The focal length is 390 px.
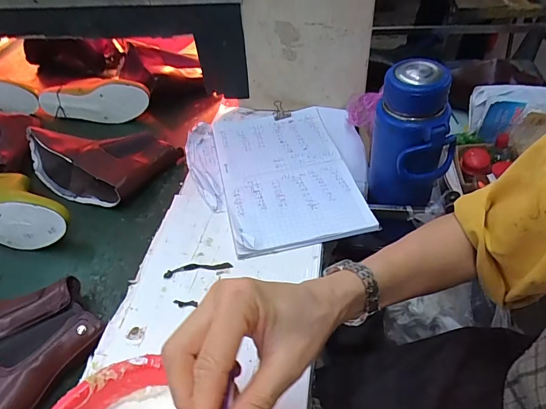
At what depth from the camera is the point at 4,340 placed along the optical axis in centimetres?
45.5

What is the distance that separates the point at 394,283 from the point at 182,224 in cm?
34.7

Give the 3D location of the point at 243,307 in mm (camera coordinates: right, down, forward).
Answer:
(-18, 63, 238)

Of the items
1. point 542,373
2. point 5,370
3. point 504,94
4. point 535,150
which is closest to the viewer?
point 542,373

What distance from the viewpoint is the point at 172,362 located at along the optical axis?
0.228 meters

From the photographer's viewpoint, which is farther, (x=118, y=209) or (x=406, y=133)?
(x=118, y=209)

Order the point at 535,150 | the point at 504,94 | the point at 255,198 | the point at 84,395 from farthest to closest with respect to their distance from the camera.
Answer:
the point at 504,94 > the point at 255,198 > the point at 84,395 > the point at 535,150

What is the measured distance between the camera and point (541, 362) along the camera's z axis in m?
0.250

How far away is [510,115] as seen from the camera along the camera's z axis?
26.11 inches

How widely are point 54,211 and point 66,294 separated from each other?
0.144 metres

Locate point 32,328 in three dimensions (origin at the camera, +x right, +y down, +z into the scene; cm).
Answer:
(-28.9, 14.9, 46.8)

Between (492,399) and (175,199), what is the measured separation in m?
0.482

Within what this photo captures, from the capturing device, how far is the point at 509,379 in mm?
282

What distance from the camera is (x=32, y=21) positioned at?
2.532ft

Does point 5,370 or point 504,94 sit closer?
point 5,370

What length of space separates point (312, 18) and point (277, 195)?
31.0 centimetres

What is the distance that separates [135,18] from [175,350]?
2.182 feet

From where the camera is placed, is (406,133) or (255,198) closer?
(406,133)

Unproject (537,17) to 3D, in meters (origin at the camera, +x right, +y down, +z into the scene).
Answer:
(0.924, -0.652, 1.356)

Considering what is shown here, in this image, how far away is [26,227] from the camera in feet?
1.924

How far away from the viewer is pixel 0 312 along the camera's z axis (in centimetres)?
47.6

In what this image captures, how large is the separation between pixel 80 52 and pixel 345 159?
0.794m

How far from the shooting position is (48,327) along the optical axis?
467 mm
